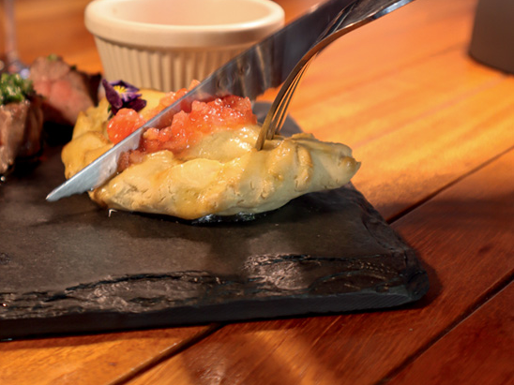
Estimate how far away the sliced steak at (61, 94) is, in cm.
63.7
